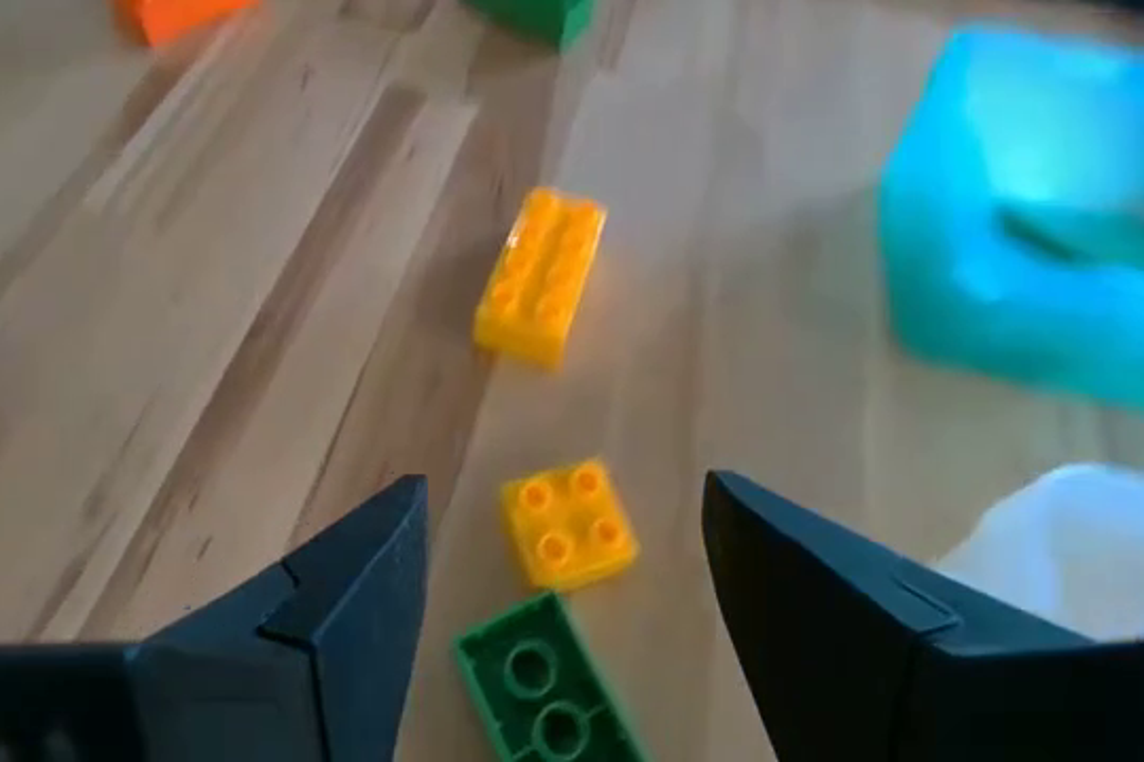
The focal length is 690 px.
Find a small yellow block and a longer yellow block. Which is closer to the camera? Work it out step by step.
Small yellow block: at (568, 523), depth ≈ 20.0 cm
Longer yellow block: at (541, 276), depth ≈ 24.5 cm
Compare the depths: 20.0 < 24.5
Closer: small yellow block
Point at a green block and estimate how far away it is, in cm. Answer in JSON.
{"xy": [539, 678], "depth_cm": 17.8}
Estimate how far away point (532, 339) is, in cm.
23.9
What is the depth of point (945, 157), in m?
0.245
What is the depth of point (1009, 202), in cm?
31.1
